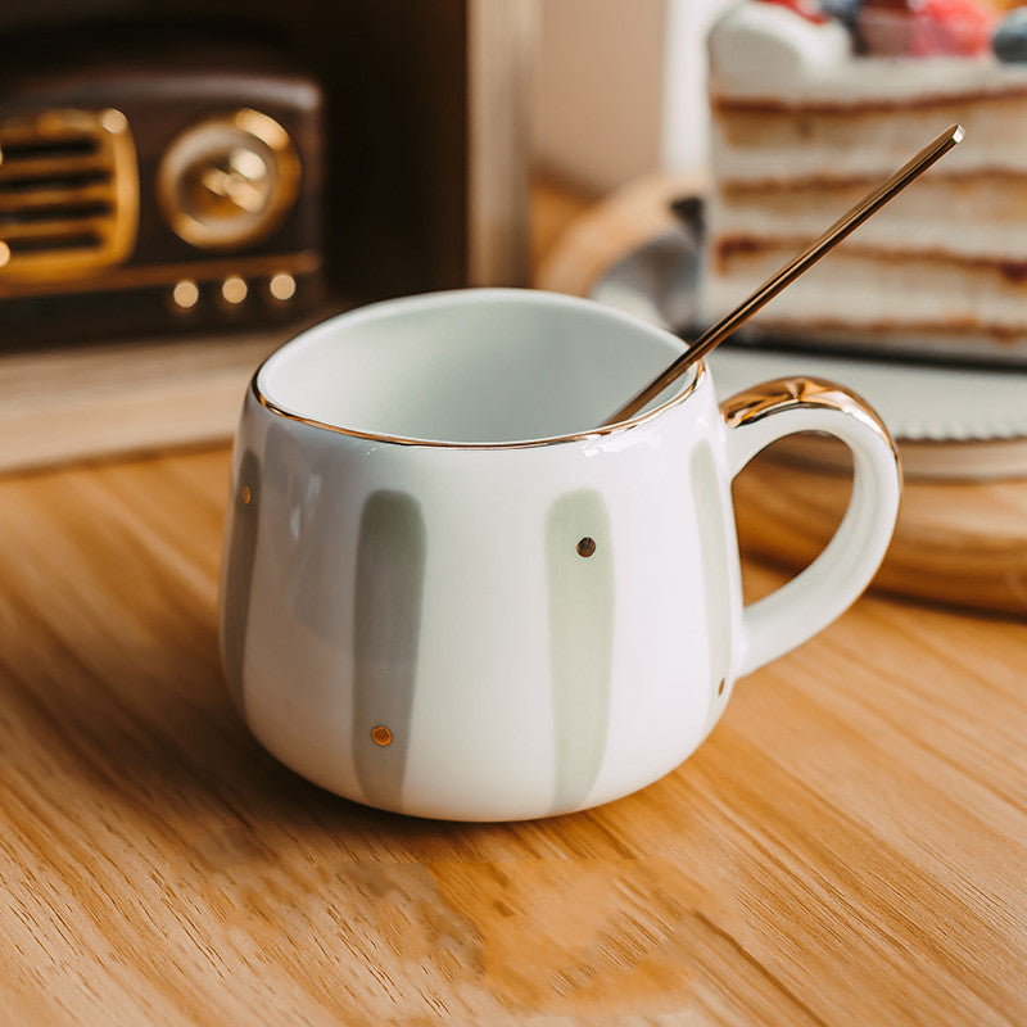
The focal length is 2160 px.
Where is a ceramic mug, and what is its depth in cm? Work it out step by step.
Position in the image: (509, 551)
Edge pixels: (221, 592), (899, 489)
Size in pixels = sqrt((899 - 221)**2 + (592 - 489)**2) = 686 px
Actual size ~ 11.7 cm
Distance = focal length * actual size / size in pixels = 2160 * 11.7 / 686 = 36.8 cm
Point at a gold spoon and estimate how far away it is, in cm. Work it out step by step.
Position in the image: (792, 271)
Edge pixels: (600, 425), (962, 127)
Size in pixels = sqrt((962 - 600)**2 + (425 - 127)**2) = 469 px
Actual size ~ 8.1 cm
Distance = focal length * actual size / size in pixels = 2160 * 8.1 / 469 = 37.3 cm
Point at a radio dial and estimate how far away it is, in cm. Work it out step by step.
Position in the image: (229, 180)
Edge pixels: (171, 226), (286, 134)
Size in pixels = sqrt((286 - 171)**2 + (226 - 134)**2) = 147 px
Actual size ~ 3.7 cm
Distance = focal length * actual size / size in pixels = 2160 * 3.7 / 147 = 54.4 cm
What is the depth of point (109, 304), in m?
0.55
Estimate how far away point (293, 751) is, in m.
0.38
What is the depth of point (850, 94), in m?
0.53
